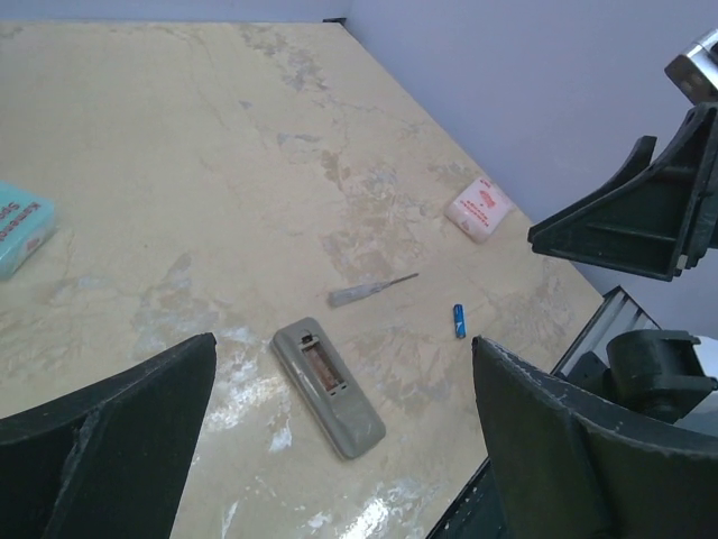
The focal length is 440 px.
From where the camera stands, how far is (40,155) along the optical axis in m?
0.417

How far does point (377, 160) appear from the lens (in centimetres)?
64.5

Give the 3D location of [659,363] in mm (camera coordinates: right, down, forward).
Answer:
(281, 86, 415)

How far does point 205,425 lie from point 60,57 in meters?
0.454

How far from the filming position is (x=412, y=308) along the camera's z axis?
511 millimetres

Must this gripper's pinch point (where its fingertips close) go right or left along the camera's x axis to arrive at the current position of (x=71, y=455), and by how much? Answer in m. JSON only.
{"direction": "left", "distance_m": 0.042}

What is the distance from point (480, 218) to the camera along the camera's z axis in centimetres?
62.4

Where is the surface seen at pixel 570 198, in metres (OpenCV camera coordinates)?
(0.334, -0.122, 0.711)

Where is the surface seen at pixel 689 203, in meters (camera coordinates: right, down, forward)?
(0.182, -0.039, 0.244)

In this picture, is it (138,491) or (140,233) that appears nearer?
(138,491)

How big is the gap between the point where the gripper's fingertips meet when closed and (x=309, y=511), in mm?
259

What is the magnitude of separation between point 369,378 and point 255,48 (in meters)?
0.540

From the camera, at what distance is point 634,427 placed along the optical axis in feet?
0.247

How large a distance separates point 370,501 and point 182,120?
18.25 inches

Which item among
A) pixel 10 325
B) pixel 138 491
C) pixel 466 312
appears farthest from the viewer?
pixel 466 312

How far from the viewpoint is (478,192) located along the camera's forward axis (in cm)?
65.9

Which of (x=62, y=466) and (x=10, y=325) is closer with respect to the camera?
(x=62, y=466)

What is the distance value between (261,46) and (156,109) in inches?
9.87

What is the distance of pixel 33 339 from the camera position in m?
0.329

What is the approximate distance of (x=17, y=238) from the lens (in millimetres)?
338

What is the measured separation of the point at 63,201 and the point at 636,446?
1.555 ft

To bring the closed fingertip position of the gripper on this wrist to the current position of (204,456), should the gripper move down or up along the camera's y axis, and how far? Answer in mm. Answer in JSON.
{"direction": "down", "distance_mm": 117}

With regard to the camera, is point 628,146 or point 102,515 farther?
point 628,146

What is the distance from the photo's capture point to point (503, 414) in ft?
0.376

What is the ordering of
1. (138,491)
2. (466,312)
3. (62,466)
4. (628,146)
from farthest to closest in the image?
(628,146) → (466,312) → (138,491) → (62,466)

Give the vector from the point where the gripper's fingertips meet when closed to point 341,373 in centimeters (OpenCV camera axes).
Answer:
(-1.5, 6.8, 25.5)
